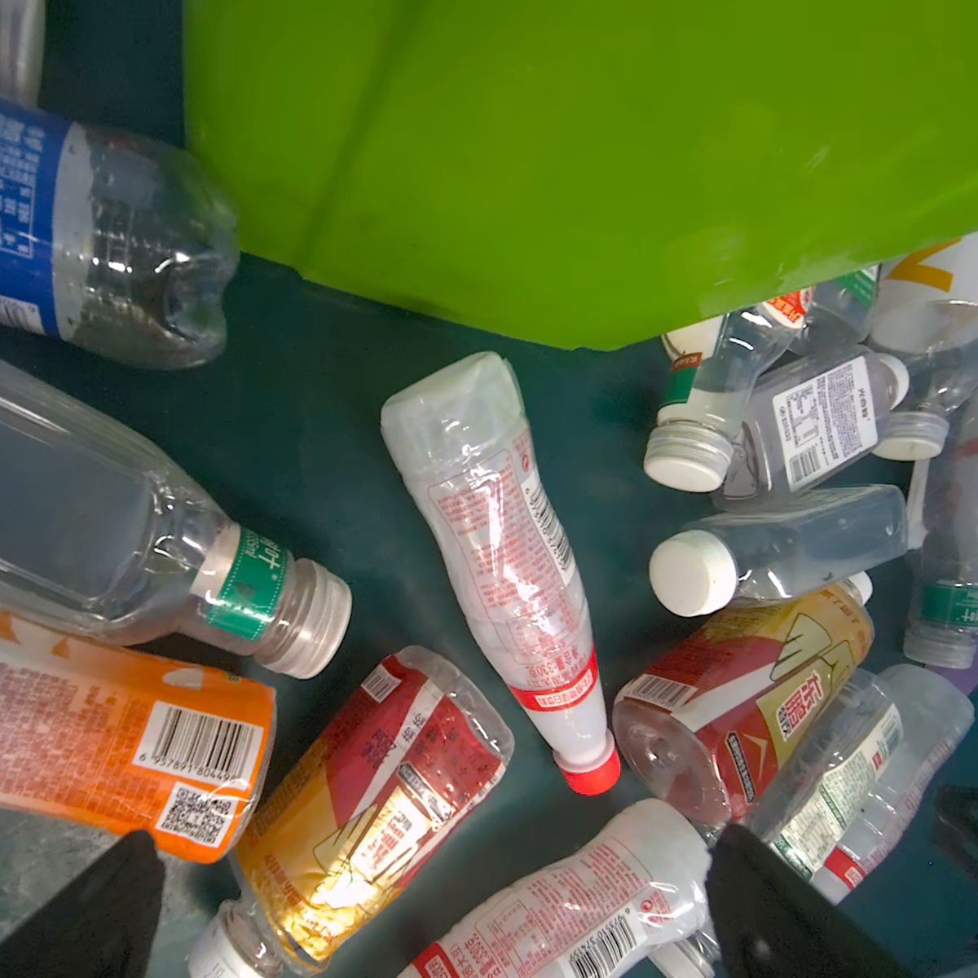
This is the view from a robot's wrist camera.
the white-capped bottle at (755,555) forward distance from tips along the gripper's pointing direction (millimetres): 172
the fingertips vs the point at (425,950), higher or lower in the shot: higher
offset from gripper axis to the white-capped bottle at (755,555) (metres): right: 0.162 and down: 0.042
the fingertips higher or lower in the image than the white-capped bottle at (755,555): lower
